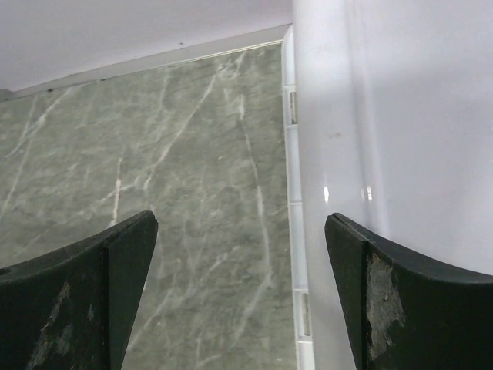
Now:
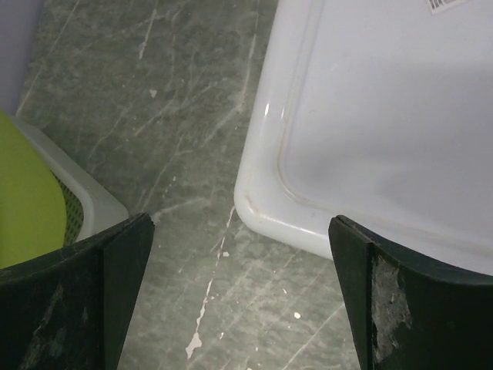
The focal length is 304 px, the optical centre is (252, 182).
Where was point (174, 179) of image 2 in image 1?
out of view
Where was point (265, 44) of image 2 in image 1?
[275, 195]
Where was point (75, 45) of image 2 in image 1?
[17, 241]
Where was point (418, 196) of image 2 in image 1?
out of view
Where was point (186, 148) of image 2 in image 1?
[211, 353]
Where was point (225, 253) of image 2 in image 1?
out of view
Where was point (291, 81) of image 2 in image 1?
hidden
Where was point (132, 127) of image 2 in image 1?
hidden
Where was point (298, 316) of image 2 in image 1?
out of view
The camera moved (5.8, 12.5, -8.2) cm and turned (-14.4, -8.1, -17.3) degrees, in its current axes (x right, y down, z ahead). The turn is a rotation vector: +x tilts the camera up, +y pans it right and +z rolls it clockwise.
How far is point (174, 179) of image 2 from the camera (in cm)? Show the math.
Match in image 1: out of view, so can't triangulate
Depth by eye ≈ 42.6 cm
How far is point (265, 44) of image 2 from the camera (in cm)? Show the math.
Match in image 1: (275, 195)
Lens distortion: small
Without the rotation = (275, 195) rotated by (14.4, 8.1, 17.3) degrees = (326, 131)
Parallax in y = 131 − 44 = 87 px
Pixels from centre = 131 − 182 = -51 px
Depth = (focal length × move down − pixels from centre × move ahead) / parallax = (304 × 12.5 − (-51) × (-8.2)) / 87 = (3800 − 418.2) / 87 = 3381.8 / 87 = 38.9 cm
